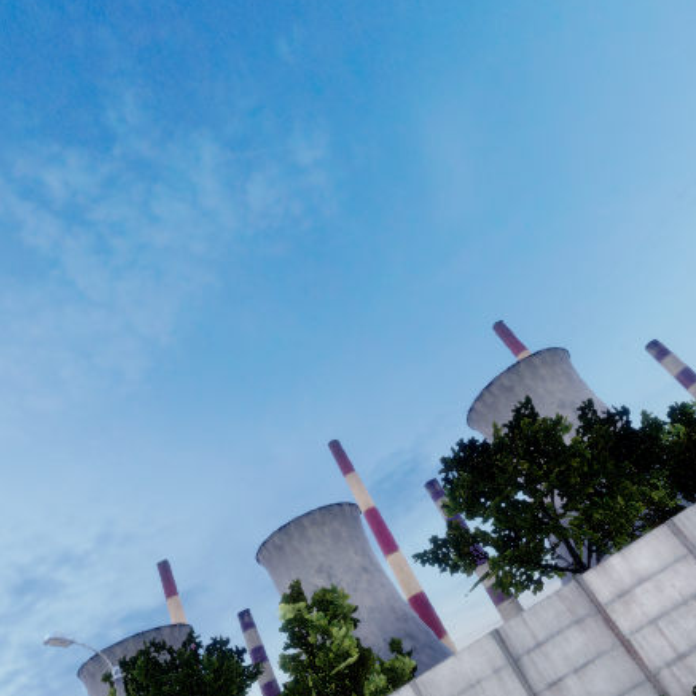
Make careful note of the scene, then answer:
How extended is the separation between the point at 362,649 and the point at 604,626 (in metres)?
8.28

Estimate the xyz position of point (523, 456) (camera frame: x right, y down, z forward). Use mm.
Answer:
(6121, 3909, 17129)

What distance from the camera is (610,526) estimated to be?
1566 cm

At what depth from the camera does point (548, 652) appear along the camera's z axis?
43.1ft

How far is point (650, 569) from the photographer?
13.0 m

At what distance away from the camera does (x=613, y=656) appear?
12454 millimetres

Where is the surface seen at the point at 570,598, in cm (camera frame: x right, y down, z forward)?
(638, 723, 1356)

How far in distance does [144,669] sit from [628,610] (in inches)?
736

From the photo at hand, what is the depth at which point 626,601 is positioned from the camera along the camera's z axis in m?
12.9

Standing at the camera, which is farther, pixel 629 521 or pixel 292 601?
pixel 292 601

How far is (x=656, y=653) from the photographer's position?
12081 millimetres

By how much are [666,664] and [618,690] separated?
1.38 metres

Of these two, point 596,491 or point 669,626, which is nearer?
point 669,626

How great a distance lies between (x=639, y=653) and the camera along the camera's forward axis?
40.1 feet

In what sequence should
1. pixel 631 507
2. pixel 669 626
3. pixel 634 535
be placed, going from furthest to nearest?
pixel 634 535 > pixel 631 507 > pixel 669 626

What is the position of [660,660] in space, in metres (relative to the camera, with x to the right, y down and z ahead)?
(8.08, 8.13, 11.99)

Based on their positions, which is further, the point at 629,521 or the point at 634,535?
the point at 634,535

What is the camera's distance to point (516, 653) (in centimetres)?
1345

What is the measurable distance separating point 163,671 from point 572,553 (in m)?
17.5

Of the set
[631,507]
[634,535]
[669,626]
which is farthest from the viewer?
[634,535]

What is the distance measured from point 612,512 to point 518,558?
425cm

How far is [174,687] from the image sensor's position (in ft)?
64.2

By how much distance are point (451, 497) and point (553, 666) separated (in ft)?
20.8
